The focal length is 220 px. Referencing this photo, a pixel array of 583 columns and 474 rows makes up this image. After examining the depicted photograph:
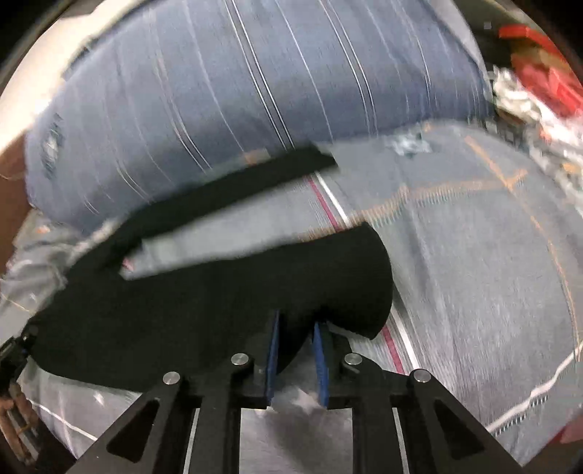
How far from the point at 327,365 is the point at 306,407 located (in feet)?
0.20

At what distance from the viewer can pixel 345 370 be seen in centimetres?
7.4

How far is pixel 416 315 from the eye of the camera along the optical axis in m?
0.13

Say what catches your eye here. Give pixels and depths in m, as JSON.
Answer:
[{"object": "big blue checked pillow", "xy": [237, 91], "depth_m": 0.281}, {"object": "pants", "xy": [218, 302], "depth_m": 0.163}, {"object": "thinner leg", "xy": [237, 186], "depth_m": 0.268}]

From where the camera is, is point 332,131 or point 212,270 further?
point 332,131

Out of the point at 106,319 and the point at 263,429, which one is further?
the point at 106,319

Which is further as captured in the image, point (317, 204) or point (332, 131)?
point (332, 131)

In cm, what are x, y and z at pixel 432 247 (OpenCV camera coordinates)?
(10.8, -0.8, 14.9)

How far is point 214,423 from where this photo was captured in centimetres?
4.9

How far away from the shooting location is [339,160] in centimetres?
26.4

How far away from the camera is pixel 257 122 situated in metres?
0.32

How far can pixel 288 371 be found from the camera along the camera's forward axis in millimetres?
131

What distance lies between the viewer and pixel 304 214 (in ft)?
0.68

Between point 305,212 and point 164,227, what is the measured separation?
0.18 metres

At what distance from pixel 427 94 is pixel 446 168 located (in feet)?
0.70

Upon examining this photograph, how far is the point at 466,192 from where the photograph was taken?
0.17m

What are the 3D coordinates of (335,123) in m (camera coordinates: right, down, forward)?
(0.073, -0.226, 0.322)

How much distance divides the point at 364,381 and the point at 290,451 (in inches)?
3.44
